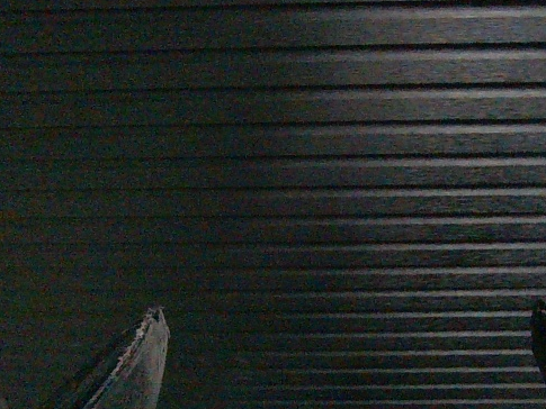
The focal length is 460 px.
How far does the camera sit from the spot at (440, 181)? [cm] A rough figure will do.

30 centimetres

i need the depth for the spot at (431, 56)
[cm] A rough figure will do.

26 centimetres

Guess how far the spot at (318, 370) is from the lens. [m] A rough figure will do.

0.40 metres

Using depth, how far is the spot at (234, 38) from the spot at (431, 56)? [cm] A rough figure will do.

11 centimetres

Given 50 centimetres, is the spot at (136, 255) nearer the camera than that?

yes

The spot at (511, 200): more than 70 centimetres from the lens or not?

no

